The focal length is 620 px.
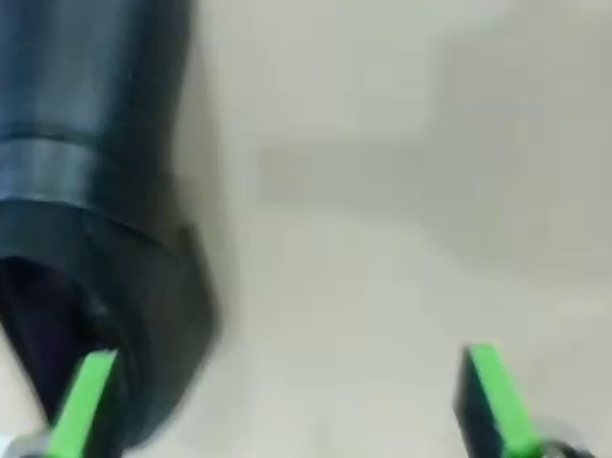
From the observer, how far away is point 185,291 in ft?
0.854

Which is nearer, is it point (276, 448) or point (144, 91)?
point (144, 91)

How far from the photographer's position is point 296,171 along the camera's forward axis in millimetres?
263

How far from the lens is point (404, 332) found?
0.286m

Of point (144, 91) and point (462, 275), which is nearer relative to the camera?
point (144, 91)

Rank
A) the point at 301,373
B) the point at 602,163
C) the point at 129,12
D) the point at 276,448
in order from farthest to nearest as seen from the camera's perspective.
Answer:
the point at 276,448
the point at 301,373
the point at 602,163
the point at 129,12

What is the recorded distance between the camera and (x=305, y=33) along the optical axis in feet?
0.773

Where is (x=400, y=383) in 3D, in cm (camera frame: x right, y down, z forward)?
(4.7, 7.7, 30.0)

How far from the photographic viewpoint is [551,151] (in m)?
0.234

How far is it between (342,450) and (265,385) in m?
0.058

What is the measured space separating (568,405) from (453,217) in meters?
0.120

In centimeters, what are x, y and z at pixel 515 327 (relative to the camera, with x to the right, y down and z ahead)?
(9.6, 4.6, 27.2)

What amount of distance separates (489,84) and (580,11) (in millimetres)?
46

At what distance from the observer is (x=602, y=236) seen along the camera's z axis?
24.4 centimetres

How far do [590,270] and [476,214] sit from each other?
0.193 ft

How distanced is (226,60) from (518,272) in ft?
0.507

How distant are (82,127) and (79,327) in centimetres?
7.5

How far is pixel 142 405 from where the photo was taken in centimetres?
23.5

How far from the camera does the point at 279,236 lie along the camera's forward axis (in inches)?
11.00

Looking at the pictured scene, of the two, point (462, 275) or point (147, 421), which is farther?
point (462, 275)

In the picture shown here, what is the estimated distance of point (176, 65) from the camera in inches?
9.27

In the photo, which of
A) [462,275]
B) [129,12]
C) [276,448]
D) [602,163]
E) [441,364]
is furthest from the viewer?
[276,448]

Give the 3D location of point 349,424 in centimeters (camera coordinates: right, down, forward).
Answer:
(2.4, 10.4, 31.9)
